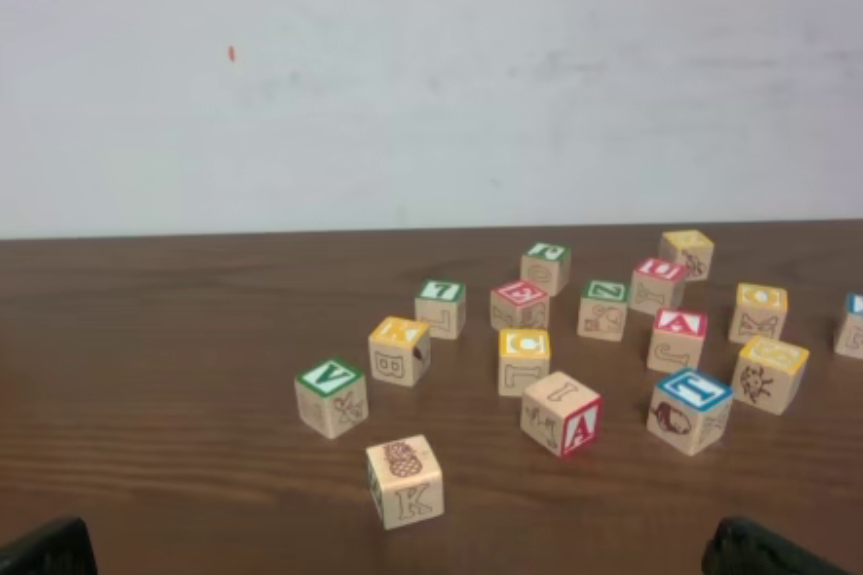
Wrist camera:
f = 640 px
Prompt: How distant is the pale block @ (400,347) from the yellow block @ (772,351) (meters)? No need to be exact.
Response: I get 0.22 meters.

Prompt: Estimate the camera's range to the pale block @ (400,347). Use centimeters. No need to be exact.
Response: The camera is 39 centimeters from the pale block @ (400,347).

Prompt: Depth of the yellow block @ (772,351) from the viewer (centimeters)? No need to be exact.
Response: The camera is 36 centimeters from the yellow block @ (772,351).

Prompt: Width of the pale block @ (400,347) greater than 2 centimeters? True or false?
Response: true

